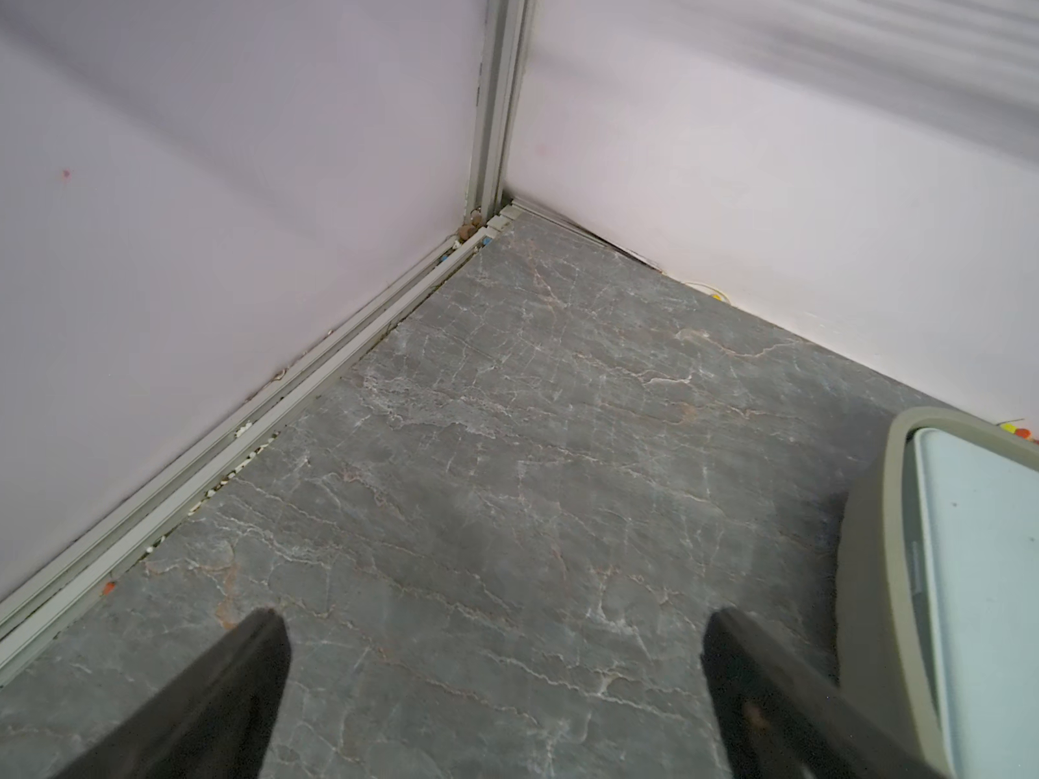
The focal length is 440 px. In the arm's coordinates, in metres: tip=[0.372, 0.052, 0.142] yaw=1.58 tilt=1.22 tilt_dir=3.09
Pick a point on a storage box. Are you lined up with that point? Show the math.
Storage box: pixel (871, 572)
Where the gripper would land if it went straight down: (438, 725)
Error right in the picture ≈ 0.205 m
Error up in the picture ≈ 0.054 m
Picture right, in the arm's axes = (cos(yaw), sin(yaw)) = (cos(1.58), sin(1.58)) = (-0.009, 1.000)
Picture up, in the arm's axes = (-sin(yaw), cos(yaw)) = (-1.000, -0.009)
Move = error right · picture right + error up · picture up = 0.205 · (-0.009, 1.000) + 0.054 · (-1.000, -0.009) = (-0.056, 0.205) m
New position = tip + move = (0.372, 0.052) + (-0.056, 0.205) = (0.316, 0.257) m
Length of the move = √((-0.056)² + 0.205²) = 0.213 m
Lined up (within 0.02 m)? 0.213 ≥ 0.02, so no
